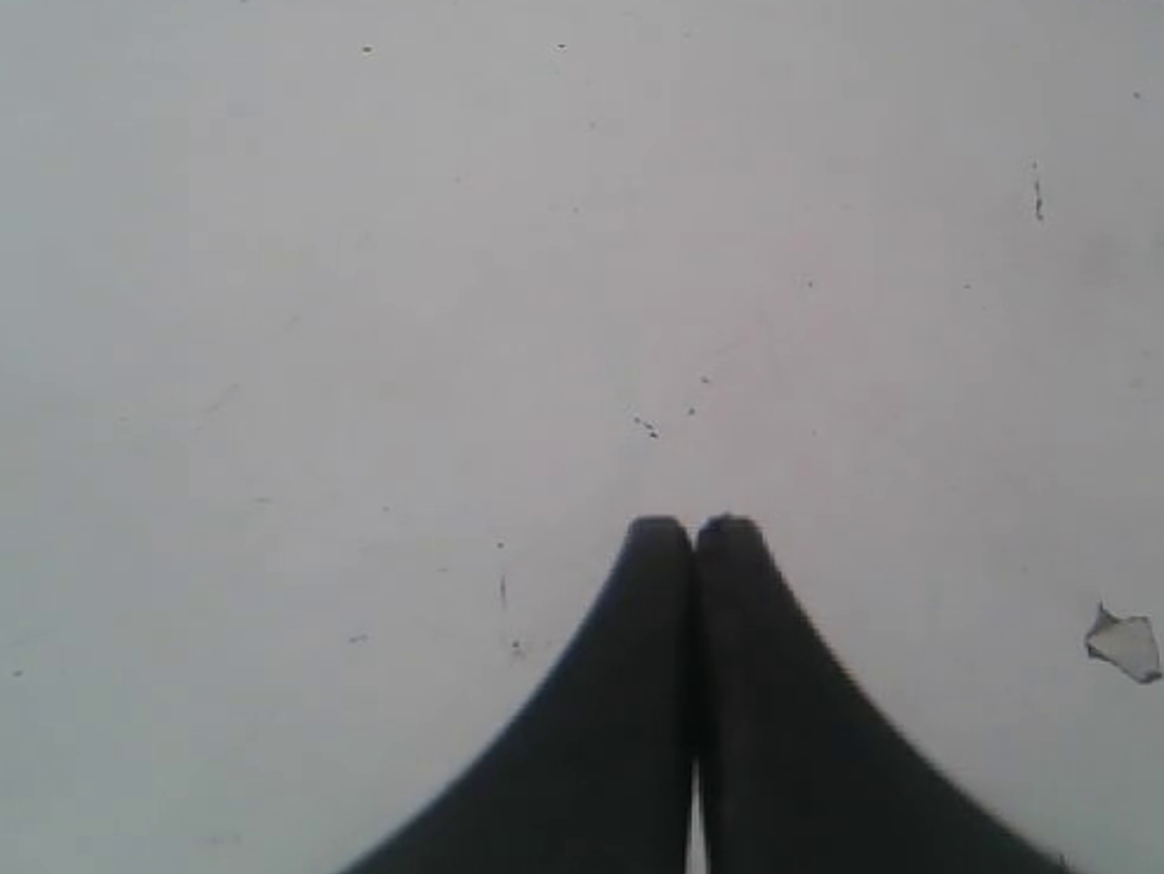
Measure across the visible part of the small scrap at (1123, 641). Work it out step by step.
Actual size ≈ 1.8 cm
Endpoints: (1091, 628), (1159, 657)
Size in the image = √((1159 - 1091)² + (657 - 628)²) = 74 px
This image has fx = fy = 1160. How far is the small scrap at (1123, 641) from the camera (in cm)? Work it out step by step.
Depth = focal length × actual size / size in the image = 1160 × 1.8 / 74 = 28.2 cm
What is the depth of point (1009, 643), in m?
0.297
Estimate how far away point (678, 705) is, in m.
0.083
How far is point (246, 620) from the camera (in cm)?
25.6
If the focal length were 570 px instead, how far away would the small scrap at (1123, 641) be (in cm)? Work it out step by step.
Depth = focal length × actual size / size in the image = 570 × 1.8 / 74 = 13.9 cm
